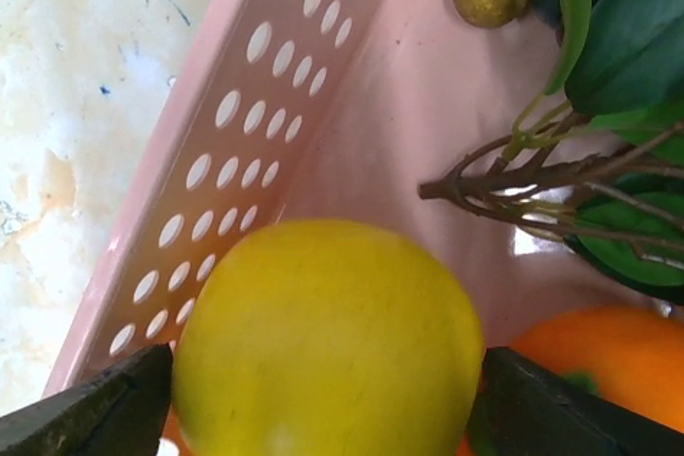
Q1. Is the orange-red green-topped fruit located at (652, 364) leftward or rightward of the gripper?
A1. right

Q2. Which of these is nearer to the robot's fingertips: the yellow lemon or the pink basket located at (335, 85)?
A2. yellow lemon

